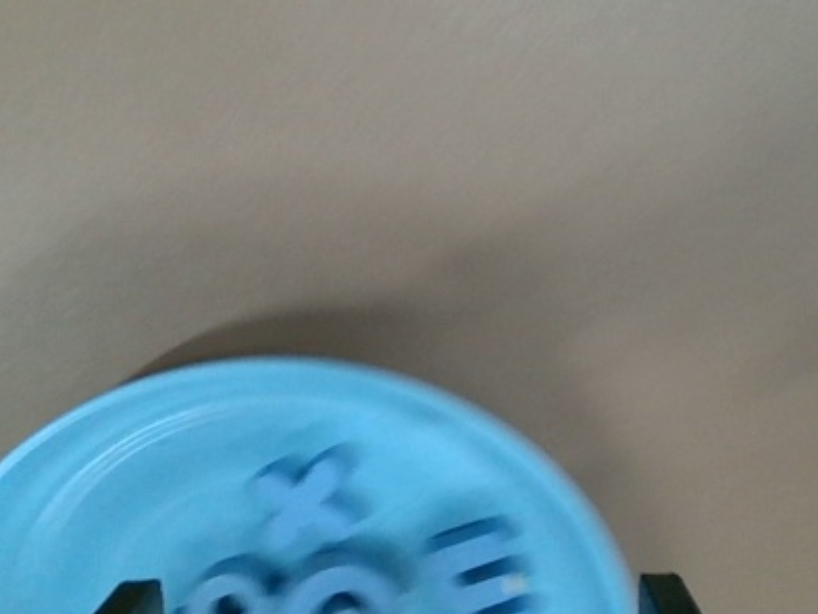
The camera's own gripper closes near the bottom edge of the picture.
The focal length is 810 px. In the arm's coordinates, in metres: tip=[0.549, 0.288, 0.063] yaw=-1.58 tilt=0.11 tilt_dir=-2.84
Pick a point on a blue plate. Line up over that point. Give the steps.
Blue plate: at (402, 608)
Where the gripper would land: (408, 465)
Error right in the image ≈ -0.003 m
Error up in the image ≈ -0.046 m
Image right, in the arm's axes = (cos(yaw), sin(yaw)) = (cos(-1.58), sin(-1.58)) = (-0.009, -1.000)
Image up, in the arm's axes = (-sin(yaw), cos(yaw)) = (1.000, -0.009)
Move = error right · image right + error up · image up = -0.003 · (-0.009, -1.000) + (-0.046) · (1.000, -0.009) = (-0.046, 0.003) m
Target = tip + move = (0.549, 0.288) + (-0.046, 0.003) = (0.503, 0.291) m
Distance to move = √((-0.046)² + 0.003²) = 0.046 m
Already lined up (within 0.02 m)? 0.046 ≥ 0.02, so no
